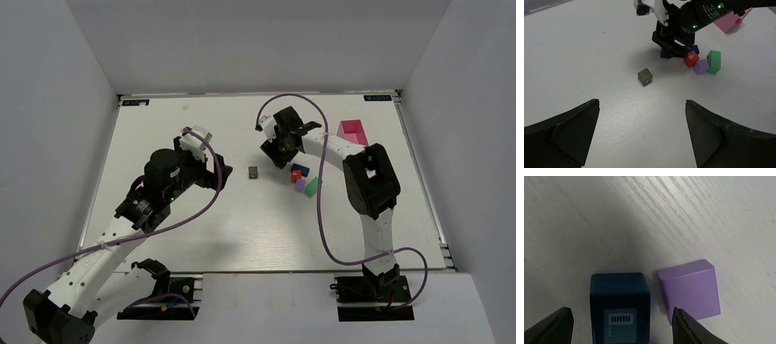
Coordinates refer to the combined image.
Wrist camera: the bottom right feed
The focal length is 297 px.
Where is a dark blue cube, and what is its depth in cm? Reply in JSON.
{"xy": [620, 308], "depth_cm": 14.3}
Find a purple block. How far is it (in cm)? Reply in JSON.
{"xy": [689, 290], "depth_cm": 16.1}
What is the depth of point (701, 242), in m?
0.167
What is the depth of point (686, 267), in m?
0.164
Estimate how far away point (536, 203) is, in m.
0.151
